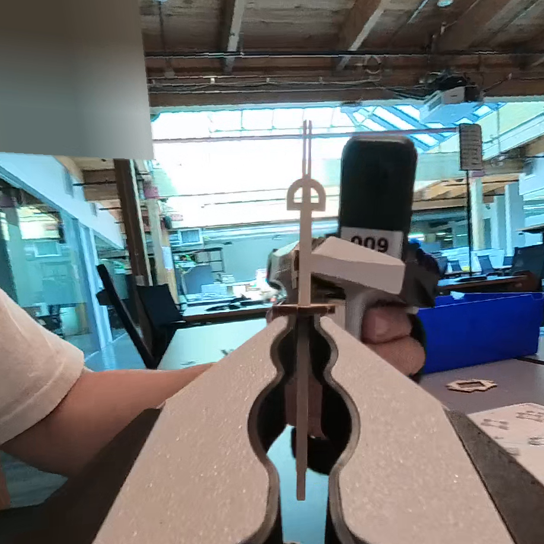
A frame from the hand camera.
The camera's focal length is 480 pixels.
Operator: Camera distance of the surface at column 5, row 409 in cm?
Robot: I'd say 37.7 cm.
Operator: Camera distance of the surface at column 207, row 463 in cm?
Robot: I'd say 7.8 cm.
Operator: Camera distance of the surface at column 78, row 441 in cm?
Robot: I'd say 39.1 cm.
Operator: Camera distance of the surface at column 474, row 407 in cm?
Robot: I'd say 50.8 cm.
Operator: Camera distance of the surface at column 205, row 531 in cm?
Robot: I'd say 6.5 cm.
